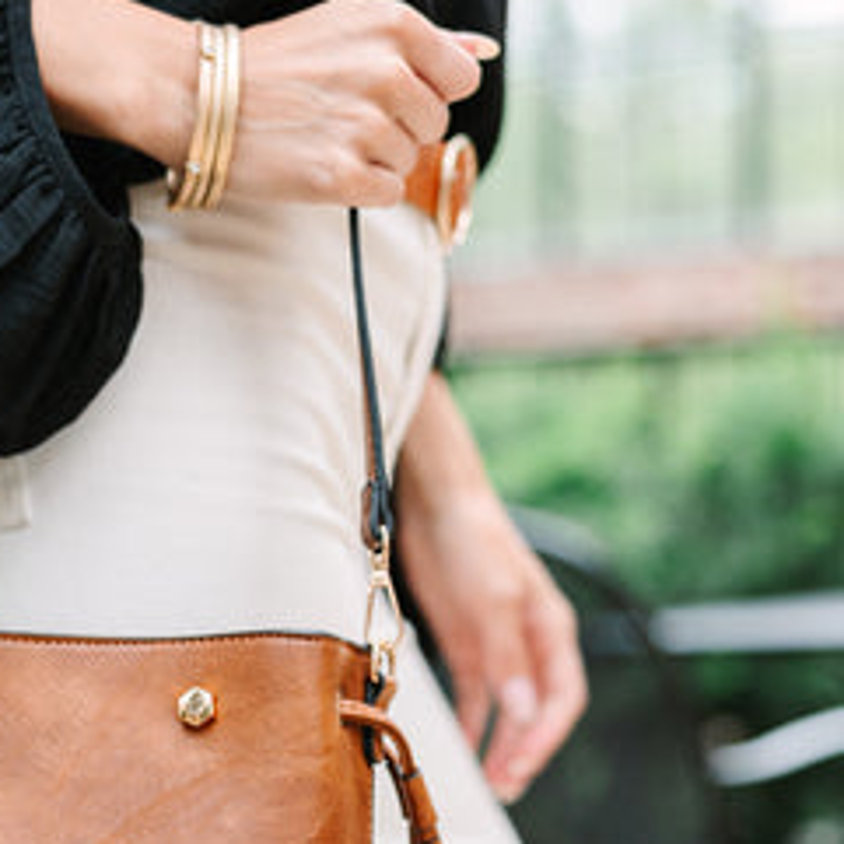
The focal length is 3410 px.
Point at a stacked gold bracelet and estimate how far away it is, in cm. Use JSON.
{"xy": [211, 120], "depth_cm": 116.2}
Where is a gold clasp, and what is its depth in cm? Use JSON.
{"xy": [393, 618], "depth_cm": 123.8}
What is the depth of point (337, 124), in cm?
116.5
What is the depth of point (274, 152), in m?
1.166
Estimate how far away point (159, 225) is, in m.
1.216
